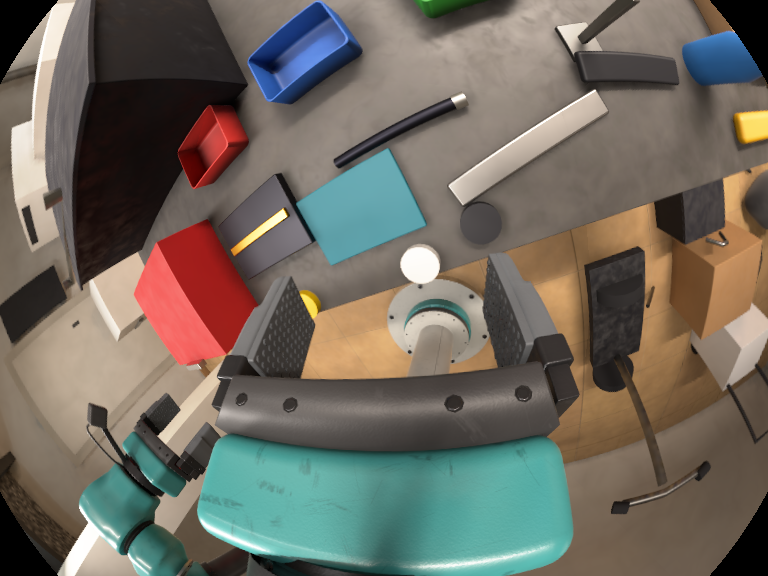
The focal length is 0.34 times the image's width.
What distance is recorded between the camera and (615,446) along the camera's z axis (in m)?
1.449

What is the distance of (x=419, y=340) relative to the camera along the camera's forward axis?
113.6 cm

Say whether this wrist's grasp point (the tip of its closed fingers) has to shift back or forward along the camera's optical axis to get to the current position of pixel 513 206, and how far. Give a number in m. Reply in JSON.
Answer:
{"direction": "forward", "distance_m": 0.152}

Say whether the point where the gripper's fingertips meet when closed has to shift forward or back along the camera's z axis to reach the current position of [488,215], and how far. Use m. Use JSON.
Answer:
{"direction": "forward", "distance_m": 0.155}

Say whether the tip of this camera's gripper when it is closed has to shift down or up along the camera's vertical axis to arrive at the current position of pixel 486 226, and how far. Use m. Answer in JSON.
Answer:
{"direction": "up", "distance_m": 0.077}

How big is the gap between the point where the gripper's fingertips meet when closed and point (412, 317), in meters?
1.090

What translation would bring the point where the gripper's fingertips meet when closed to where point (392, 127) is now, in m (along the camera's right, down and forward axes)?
(0.006, -0.189, 0.134)

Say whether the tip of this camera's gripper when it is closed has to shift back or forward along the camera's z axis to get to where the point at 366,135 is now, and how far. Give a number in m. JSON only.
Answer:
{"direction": "forward", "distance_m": 0.160}

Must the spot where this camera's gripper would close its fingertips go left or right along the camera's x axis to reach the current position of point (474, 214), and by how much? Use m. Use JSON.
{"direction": "right", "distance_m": 0.104}

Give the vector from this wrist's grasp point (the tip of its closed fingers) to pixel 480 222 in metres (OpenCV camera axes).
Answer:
(0.112, -0.081, 0.162)

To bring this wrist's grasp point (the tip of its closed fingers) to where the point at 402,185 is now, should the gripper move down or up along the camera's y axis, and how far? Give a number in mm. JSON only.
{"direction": "up", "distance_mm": 129}

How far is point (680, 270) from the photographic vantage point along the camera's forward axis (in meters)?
0.683

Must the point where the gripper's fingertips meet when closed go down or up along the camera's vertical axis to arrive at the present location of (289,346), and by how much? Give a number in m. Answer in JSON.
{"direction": "down", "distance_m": 0.025}

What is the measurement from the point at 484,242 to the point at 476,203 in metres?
0.049

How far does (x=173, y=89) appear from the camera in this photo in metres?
0.182

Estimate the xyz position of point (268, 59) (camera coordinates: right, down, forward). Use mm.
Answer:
(-163, -323, 244)

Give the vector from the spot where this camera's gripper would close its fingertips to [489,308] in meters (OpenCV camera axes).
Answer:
(0.047, 0.007, -0.013)

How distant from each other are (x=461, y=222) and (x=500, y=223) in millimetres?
48

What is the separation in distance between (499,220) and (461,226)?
1.87 inches

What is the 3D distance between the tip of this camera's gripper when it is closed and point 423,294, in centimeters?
111.5
